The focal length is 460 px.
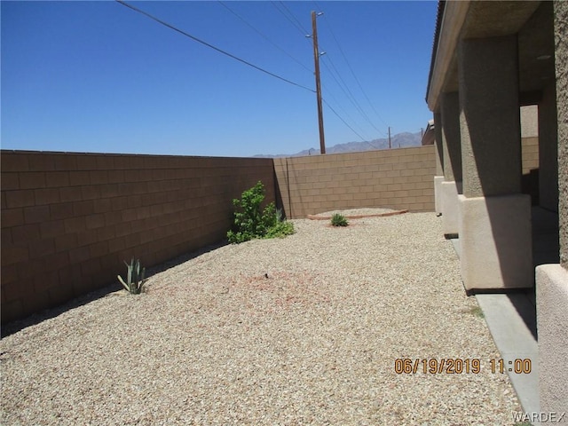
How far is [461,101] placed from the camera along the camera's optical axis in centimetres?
568

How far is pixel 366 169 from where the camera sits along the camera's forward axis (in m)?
15.9

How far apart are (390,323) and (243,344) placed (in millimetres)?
1615

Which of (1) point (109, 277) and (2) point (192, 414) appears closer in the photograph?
(2) point (192, 414)

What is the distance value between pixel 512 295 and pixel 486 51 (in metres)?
2.85

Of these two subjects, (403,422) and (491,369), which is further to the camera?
(491,369)

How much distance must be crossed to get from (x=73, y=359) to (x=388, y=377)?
3.17 metres

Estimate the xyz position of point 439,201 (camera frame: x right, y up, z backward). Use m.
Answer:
(4.16, 0.32, -12.38)

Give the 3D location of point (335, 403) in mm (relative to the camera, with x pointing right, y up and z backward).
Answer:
(388, -1446, -3520)

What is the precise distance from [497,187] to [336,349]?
274cm

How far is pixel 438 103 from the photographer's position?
36.3ft

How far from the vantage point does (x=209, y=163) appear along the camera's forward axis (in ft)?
38.5

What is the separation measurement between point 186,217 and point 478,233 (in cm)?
676

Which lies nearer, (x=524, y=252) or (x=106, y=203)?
(x=524, y=252)

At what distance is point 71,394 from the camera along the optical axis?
13.3 ft

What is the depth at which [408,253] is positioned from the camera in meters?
8.76

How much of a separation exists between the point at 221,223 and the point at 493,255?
25.6 ft

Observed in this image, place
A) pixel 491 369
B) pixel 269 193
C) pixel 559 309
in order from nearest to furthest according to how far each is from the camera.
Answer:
pixel 559 309 → pixel 491 369 → pixel 269 193

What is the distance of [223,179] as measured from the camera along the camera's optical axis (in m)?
12.4

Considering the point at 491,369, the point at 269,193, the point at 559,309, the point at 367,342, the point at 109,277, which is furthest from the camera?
the point at 269,193

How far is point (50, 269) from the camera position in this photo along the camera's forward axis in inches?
258

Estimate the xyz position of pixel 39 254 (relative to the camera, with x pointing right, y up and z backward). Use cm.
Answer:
(-336, -57, -637)

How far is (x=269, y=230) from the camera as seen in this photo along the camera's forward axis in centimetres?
1248
